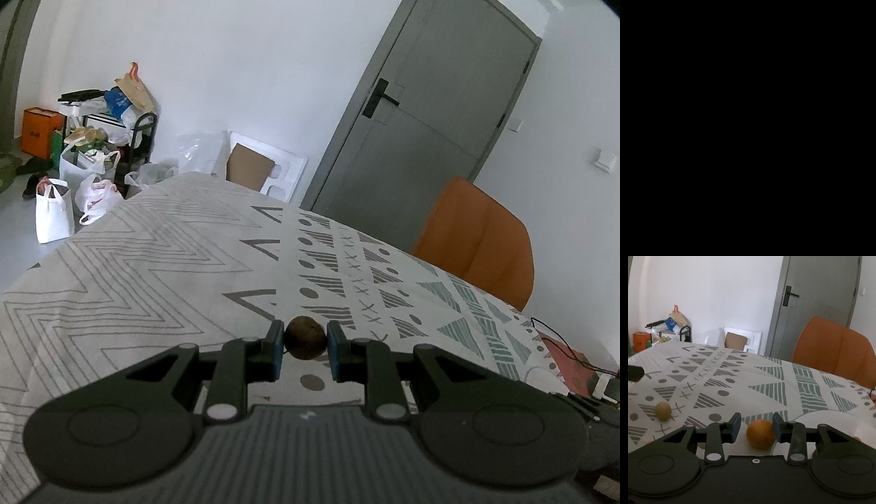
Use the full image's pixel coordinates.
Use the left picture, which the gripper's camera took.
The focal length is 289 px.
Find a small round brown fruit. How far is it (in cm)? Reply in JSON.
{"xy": [306, 336], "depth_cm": 13.2}
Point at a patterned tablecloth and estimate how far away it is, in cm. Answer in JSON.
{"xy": [155, 278], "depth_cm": 20.4}
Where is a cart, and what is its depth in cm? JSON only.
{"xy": [136, 137], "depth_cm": 130.5}
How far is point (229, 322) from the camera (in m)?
0.205
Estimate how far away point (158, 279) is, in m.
0.205
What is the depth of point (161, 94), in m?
1.334
